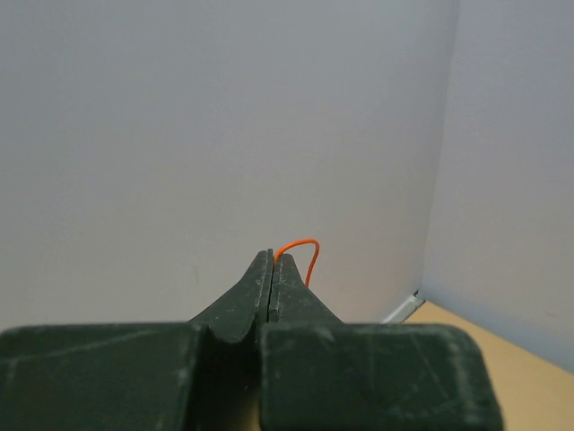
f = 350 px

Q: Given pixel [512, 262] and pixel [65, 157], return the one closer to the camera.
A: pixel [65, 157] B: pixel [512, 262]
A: A
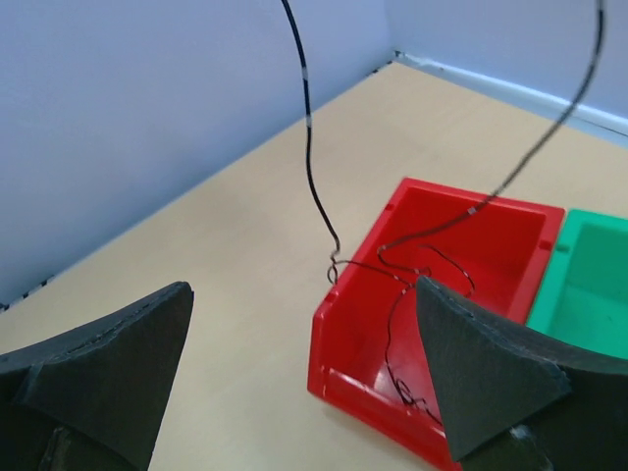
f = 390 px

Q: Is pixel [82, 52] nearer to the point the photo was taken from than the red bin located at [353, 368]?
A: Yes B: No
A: B
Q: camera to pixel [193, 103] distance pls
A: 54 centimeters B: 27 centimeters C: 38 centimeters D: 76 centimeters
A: A
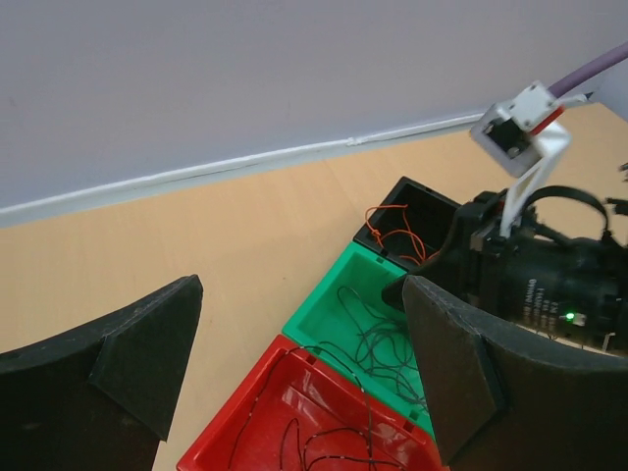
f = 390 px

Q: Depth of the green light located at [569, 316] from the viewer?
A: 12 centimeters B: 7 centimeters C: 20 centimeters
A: C
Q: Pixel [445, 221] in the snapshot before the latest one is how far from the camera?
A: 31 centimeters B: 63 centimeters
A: A
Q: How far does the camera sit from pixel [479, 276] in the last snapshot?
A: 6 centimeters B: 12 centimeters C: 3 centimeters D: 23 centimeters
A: D
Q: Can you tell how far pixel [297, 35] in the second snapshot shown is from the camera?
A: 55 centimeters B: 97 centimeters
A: A
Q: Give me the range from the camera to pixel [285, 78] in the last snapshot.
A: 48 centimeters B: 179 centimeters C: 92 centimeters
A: A
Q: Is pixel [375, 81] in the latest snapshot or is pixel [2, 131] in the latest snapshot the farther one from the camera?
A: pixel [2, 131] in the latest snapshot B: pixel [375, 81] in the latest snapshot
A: B
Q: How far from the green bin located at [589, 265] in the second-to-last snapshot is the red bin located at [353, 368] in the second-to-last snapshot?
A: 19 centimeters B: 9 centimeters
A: A
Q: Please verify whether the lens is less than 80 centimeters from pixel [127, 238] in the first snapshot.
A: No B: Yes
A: B
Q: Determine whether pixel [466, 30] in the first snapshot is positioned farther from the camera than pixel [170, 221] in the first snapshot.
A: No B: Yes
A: B
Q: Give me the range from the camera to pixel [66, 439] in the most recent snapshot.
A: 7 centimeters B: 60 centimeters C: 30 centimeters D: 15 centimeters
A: A
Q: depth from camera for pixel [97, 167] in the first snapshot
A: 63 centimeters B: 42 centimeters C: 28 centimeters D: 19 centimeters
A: C
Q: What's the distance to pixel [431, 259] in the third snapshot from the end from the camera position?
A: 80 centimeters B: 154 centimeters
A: A
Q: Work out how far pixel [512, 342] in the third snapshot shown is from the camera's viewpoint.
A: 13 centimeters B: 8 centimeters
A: B
